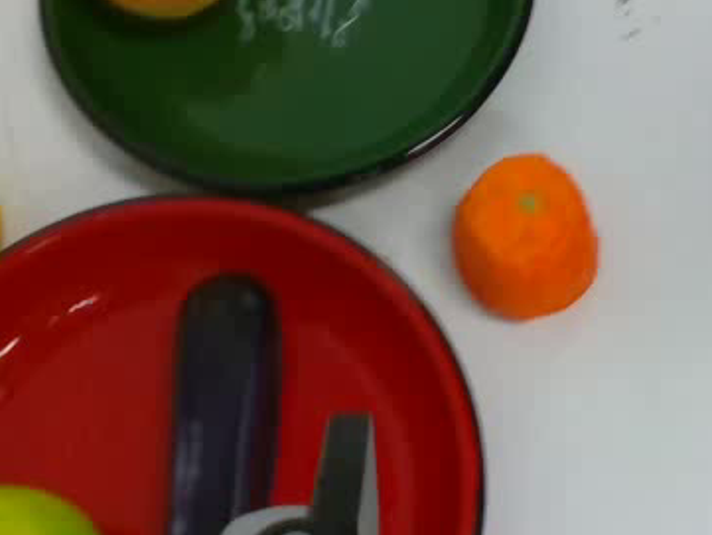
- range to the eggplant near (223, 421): 44 cm
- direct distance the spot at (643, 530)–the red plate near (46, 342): 25 cm
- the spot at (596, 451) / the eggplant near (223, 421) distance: 15 cm
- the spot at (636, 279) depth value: 49 cm
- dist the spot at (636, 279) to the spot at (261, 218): 16 cm
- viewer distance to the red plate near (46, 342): 50 cm
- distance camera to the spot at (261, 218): 48 cm
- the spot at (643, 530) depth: 45 cm
